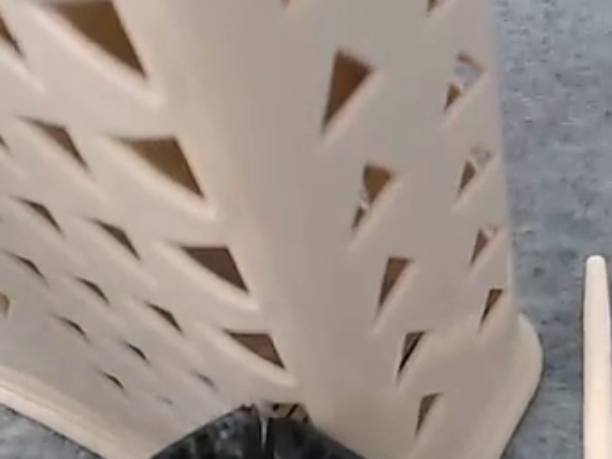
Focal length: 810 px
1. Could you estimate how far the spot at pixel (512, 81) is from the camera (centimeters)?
Approximately 25.0 centimeters
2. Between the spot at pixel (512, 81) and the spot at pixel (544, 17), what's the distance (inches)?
Approximately 1.5 inches
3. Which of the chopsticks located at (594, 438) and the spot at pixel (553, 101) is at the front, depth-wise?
The chopsticks located at (594, 438)
